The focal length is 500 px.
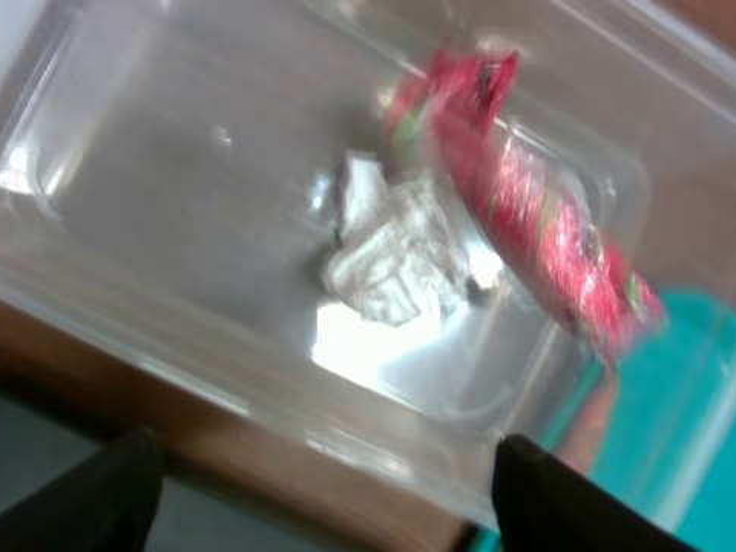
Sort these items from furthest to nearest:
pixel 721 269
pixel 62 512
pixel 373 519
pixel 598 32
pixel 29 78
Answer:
pixel 721 269, pixel 373 519, pixel 29 78, pixel 598 32, pixel 62 512

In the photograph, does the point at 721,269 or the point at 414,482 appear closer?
the point at 414,482

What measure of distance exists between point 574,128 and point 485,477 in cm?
19.3

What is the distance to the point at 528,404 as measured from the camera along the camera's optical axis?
27.9cm

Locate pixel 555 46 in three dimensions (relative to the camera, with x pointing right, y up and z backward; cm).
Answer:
(7.6, 9.4, -20.9)

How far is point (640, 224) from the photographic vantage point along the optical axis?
0.973 ft

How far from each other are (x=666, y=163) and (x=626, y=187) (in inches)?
1.55

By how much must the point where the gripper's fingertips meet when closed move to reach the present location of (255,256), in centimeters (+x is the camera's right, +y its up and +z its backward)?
(-4.9, 4.4, -15.5)

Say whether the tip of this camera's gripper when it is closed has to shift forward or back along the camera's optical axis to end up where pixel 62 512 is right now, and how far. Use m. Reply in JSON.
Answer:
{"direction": "back", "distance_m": 0.036}

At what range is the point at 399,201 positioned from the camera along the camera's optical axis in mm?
215

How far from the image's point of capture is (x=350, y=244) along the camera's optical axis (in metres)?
0.217

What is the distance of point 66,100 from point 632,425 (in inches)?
13.74

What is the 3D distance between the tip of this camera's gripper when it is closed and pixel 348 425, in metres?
0.176

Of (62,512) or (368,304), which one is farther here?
(368,304)

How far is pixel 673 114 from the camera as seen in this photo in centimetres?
21.1

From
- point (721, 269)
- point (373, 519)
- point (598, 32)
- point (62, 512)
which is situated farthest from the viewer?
point (721, 269)

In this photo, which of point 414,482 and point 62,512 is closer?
point 62,512

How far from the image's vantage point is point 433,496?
0.907 feet

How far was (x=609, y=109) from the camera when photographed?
22.8cm

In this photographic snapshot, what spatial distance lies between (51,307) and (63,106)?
98 millimetres

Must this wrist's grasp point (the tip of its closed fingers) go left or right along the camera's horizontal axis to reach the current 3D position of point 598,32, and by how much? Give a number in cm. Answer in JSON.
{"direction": "right", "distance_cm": 9.4}

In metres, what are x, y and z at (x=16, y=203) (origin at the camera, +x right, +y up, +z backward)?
(-0.169, 0.035, -0.225)

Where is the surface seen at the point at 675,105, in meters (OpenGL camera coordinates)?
(0.121, 0.068, -0.206)

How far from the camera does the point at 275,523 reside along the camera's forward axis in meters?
0.255

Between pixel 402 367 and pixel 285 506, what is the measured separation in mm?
96

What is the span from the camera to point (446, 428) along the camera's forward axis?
0.894ft

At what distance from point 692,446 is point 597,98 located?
0.699ft
